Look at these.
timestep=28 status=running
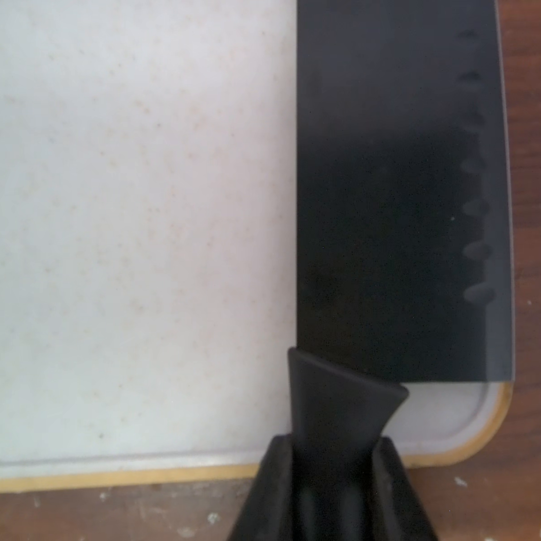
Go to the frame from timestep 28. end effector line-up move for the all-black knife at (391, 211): Right by 0.9 in, up by 2.4 in
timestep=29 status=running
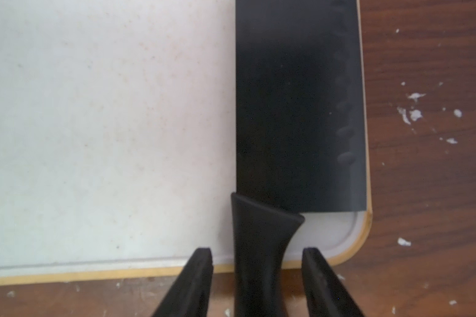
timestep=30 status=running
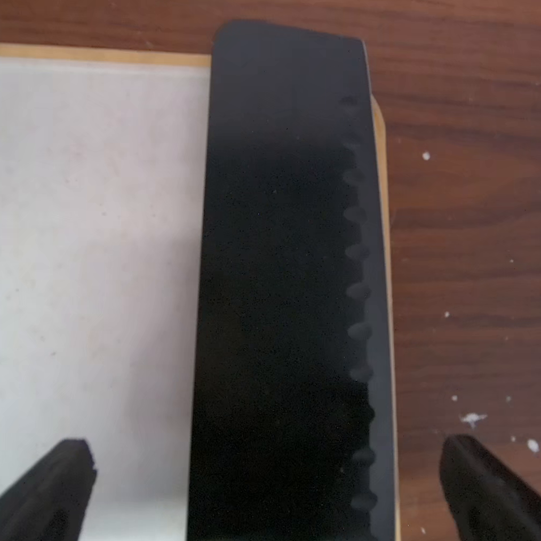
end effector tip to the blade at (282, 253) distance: 2.2 in
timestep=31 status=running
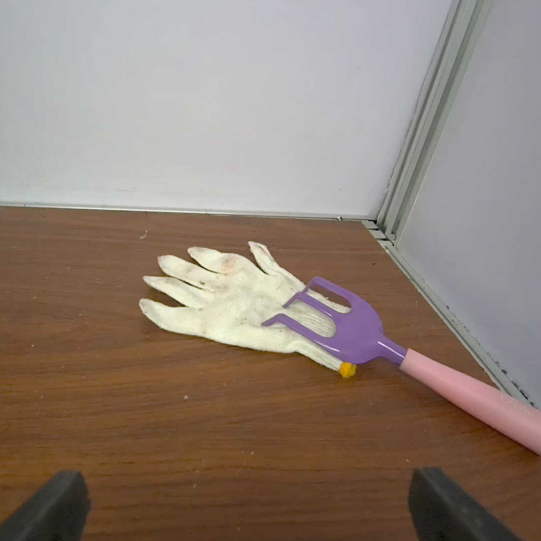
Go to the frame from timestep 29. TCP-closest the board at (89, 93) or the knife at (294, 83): The knife
